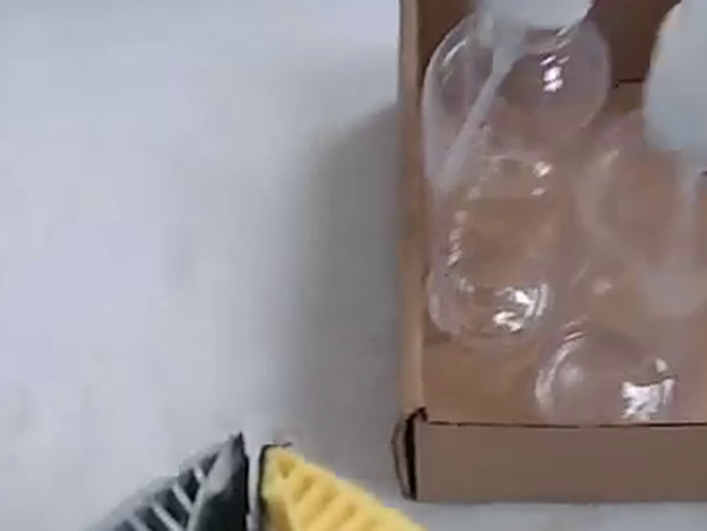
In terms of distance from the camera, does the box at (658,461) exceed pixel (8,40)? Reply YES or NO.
NO

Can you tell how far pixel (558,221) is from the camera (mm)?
Approximately 271mm

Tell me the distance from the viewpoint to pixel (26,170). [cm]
Approximately 30.6cm

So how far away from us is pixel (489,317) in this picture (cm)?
Approximately 27.0cm

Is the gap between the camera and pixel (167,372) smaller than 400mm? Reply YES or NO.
YES

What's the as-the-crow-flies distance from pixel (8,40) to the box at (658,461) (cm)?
Approximately 27.7cm

